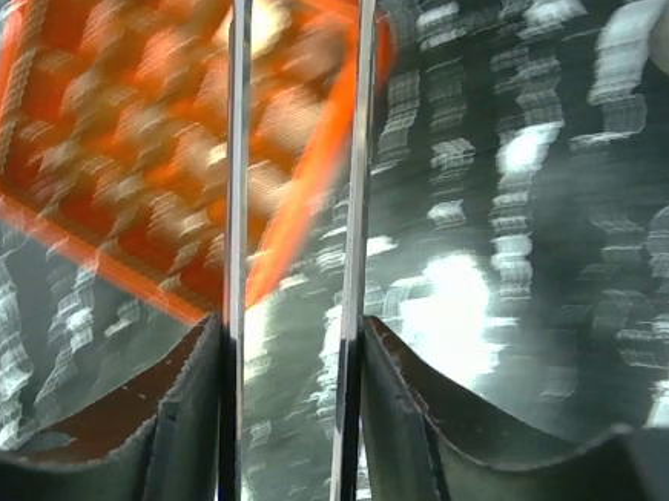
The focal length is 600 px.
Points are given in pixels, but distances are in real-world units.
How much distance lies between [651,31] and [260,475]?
354 mm

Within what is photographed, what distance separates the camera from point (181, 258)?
36.2 cm

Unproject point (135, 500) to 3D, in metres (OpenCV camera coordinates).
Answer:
(-0.022, 0.028, 0.065)

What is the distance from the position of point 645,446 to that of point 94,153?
369mm

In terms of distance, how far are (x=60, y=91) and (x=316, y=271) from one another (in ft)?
0.614

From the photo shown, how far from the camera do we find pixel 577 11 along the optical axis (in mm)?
306

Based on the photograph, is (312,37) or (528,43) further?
(528,43)

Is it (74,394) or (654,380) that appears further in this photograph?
(74,394)

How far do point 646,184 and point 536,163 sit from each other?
5.6cm

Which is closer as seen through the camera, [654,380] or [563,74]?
[563,74]

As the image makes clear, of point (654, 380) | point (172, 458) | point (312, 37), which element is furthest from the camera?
point (654, 380)

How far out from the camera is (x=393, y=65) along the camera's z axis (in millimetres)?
331

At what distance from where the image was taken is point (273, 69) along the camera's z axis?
31.9cm

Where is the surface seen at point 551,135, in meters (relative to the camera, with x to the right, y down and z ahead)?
(0.114, -0.061, 0.323)

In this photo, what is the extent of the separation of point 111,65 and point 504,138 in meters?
0.227

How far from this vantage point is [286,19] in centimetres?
29.3

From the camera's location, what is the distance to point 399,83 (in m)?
0.333

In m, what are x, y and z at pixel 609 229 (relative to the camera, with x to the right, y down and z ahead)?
(0.146, -0.012, 0.328)

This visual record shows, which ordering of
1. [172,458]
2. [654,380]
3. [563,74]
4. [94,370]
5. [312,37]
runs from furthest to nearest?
[94,370] → [654,380] → [563,74] → [312,37] → [172,458]

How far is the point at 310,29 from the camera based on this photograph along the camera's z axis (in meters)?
0.291

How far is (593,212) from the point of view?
0.328m

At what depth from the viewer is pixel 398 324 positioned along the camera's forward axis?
36.6 cm

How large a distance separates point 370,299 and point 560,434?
0.449 ft
